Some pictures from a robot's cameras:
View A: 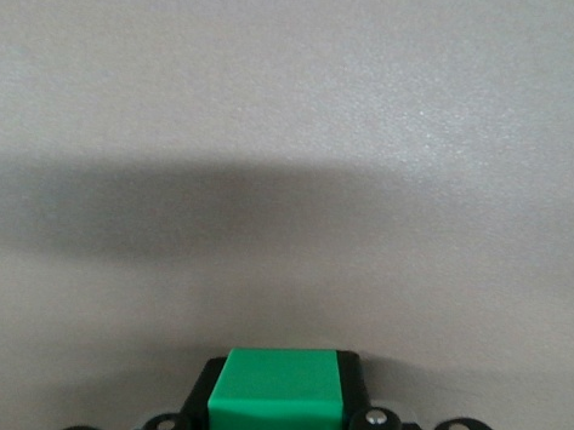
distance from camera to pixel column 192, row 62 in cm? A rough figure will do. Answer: ~14 cm
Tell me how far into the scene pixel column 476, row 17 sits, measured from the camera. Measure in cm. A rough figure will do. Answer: ~14 cm
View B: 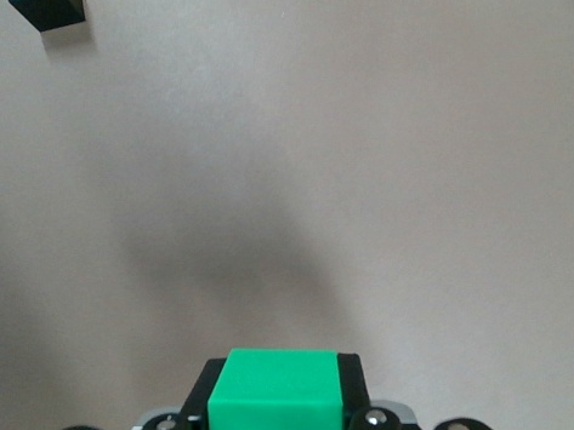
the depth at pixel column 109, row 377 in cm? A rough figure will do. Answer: ~29 cm
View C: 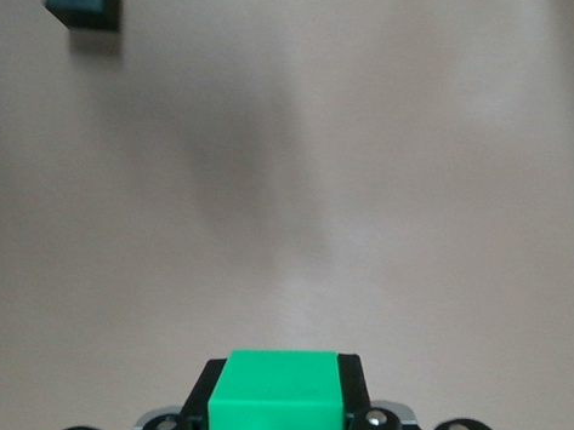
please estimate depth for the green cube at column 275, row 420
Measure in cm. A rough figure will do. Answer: ~12 cm
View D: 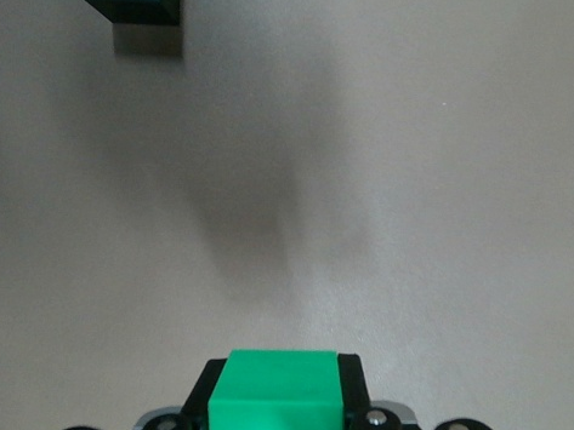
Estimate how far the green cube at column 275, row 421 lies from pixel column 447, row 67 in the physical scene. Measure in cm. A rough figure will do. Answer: ~20 cm
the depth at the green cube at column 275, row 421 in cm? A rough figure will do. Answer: ~12 cm
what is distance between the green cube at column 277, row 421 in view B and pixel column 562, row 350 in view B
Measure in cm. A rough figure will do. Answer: ~23 cm
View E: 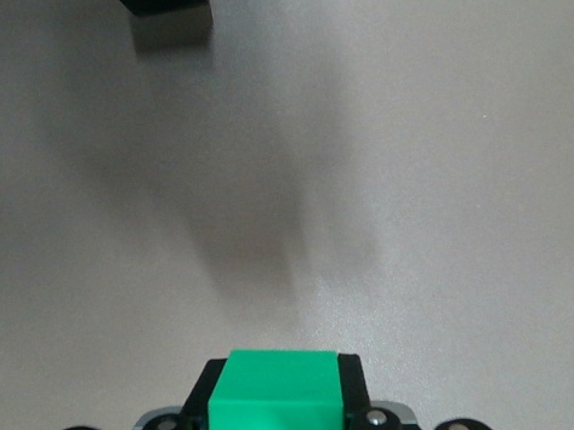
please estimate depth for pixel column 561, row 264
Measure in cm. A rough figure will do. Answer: ~23 cm
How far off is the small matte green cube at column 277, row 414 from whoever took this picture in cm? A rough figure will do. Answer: ~12 cm
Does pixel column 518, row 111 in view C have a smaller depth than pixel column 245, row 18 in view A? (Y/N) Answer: N
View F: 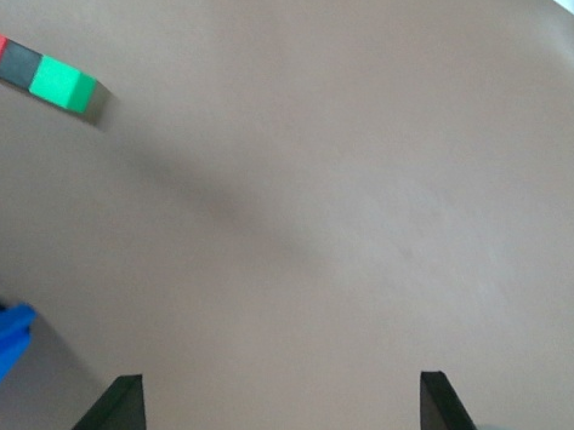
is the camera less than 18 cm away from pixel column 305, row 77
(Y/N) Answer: N
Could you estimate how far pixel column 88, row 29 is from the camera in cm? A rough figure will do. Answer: ~46 cm
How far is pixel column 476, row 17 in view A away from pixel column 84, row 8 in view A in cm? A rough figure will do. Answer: ~12 cm
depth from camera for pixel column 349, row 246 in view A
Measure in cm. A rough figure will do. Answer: ~15 cm
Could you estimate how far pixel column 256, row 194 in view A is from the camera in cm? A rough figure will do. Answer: ~15 cm
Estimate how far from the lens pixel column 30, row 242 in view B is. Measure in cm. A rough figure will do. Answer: ~32 cm
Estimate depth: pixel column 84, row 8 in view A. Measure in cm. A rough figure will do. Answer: ~14 cm
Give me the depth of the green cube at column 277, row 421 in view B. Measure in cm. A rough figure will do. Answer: ~12 cm
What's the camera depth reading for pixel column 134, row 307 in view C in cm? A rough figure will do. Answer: ~33 cm
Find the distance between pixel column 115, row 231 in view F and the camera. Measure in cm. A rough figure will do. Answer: ~47 cm
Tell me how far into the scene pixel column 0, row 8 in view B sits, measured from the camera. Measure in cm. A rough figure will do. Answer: ~36 cm
